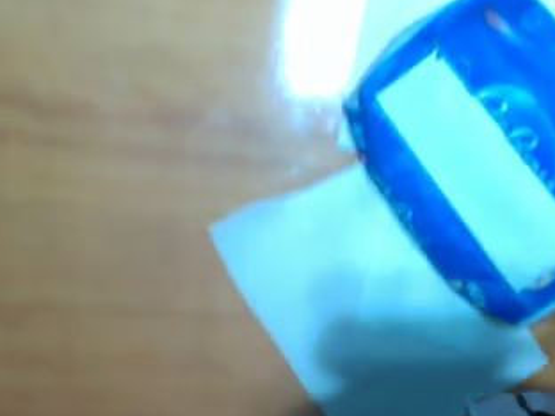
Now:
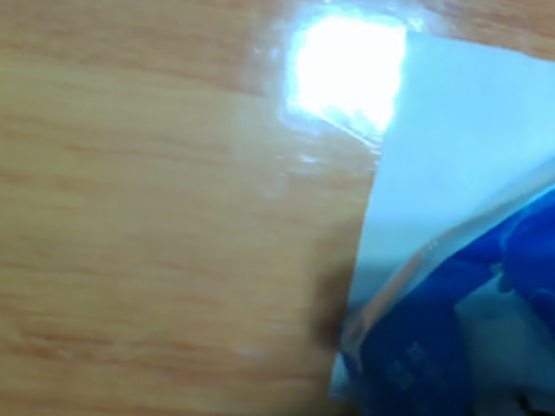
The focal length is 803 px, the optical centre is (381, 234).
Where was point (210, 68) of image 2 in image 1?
out of view
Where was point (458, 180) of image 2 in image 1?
[413, 11]
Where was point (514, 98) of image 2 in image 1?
out of view
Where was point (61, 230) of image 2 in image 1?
[172, 44]
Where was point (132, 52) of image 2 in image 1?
out of view
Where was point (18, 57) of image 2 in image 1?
out of view
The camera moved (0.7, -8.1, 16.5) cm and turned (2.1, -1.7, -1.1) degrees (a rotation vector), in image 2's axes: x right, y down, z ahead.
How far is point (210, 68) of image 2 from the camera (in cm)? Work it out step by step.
In image 1: out of view, so can't triangulate
Depth ≈ 24.6 cm
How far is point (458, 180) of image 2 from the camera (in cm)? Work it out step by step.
In image 1: (413, 11)
Lens distortion: small
Without the rotation = (413, 11) rotated by (-2.1, 1.7, 1.1) degrees = (440, 43)
Disparity in y = 43 - 180 = -137 px
Pixels from centre = 43 - 234 = -191 px
Depth = (focal length · move down - pixels from centre · move ahead) / disparity = (803 · (-8.1) - (-191) · 16.5) / (-137) = (-6504.3 - (-3151.5)) / (-137) = -3352.8 / (-137) = 24.5 cm
